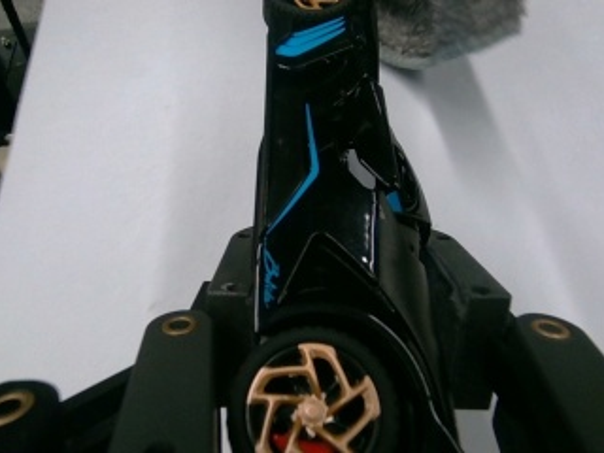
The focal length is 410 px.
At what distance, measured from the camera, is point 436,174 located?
0.164m

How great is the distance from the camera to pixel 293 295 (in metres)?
0.072

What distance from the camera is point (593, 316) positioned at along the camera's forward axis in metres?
0.136

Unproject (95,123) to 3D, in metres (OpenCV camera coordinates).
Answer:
(-0.091, -0.045, 0.179)

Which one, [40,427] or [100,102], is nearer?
[40,427]

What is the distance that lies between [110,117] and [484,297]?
0.171 meters

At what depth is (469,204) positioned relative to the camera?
0.514ft

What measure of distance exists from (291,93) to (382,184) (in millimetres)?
27

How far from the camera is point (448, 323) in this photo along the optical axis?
0.251 feet

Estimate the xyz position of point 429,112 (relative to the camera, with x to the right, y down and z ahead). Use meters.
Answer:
(0.056, -0.050, 0.179)

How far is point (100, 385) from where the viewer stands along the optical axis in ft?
0.216

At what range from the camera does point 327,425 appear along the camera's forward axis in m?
0.061

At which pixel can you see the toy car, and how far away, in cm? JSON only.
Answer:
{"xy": [327, 210], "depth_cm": 7.6}

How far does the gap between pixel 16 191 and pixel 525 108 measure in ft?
0.711

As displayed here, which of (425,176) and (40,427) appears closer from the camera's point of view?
(40,427)

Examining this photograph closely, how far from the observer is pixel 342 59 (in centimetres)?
8.6

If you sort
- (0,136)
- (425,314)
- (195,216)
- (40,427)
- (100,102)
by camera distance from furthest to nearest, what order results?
(0,136) → (100,102) → (195,216) → (425,314) → (40,427)

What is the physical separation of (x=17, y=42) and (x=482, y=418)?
1506 mm
